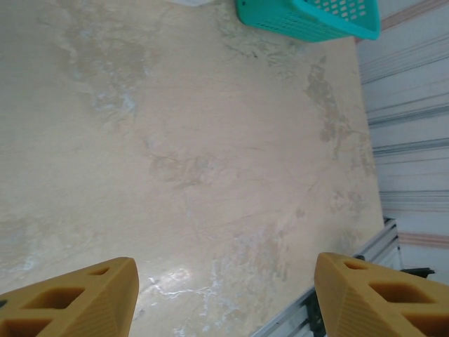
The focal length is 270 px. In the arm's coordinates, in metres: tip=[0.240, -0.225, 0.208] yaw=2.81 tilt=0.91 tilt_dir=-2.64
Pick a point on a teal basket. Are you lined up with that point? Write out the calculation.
Teal basket: at (307, 20)
Where the gripper would land if lowered vertically: (79, 233)
Gap right in the picture ~ 0.221 m
Gap up in the picture ~ 0.261 m
Picture right, in the arm's axes = (cos(yaw), sin(yaw)) = (cos(2.81), sin(2.81)) = (-0.946, 0.326)
Picture up, in the arm's axes = (-sin(yaw), cos(yaw)) = (-0.326, -0.946)
Move = gap right * picture right + gap up * picture up = 0.221 * (-0.946, 0.326) + 0.261 * (-0.326, -0.946) = (-0.294, -0.175) m
Goal = tip + move = (0.240, -0.225) + (-0.294, -0.175) = (-0.054, -0.400) m
Distance to move = sqrt((-0.294)**2 + (-0.175)**2) = 0.342 m
Lined up (within 0.02 m)? 0.342 >= 0.02, so no
